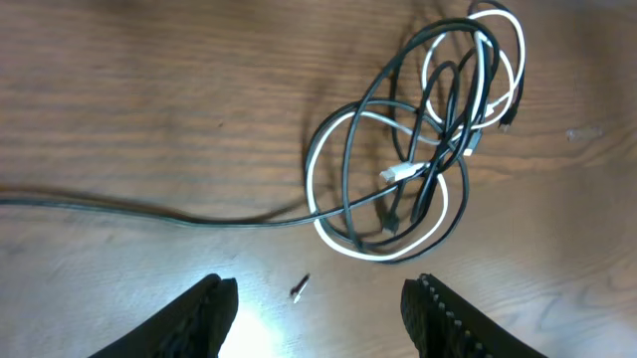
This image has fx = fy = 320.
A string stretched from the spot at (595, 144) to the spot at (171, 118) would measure 52.6 centimeters.
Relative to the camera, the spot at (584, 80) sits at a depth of 41.0 centimeters.
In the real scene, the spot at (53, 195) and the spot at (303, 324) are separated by 20.6 centimeters, point to point.
